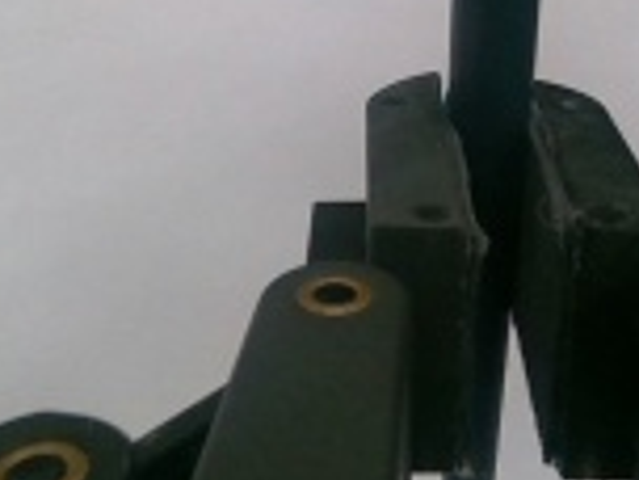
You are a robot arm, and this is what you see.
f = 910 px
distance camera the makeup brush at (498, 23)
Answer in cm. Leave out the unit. 9.1
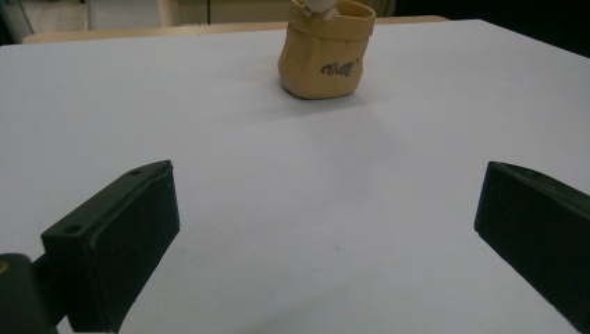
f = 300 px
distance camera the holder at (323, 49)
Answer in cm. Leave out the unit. 25.8
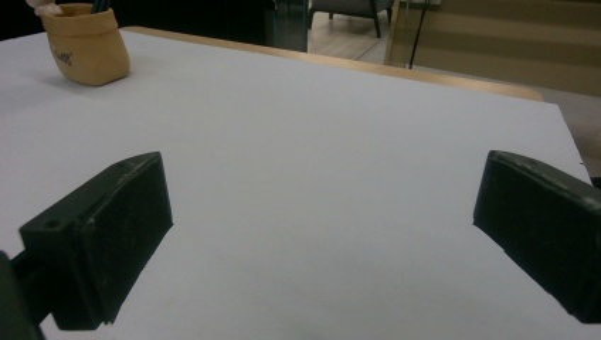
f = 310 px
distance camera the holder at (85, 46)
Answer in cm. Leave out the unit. 34.1
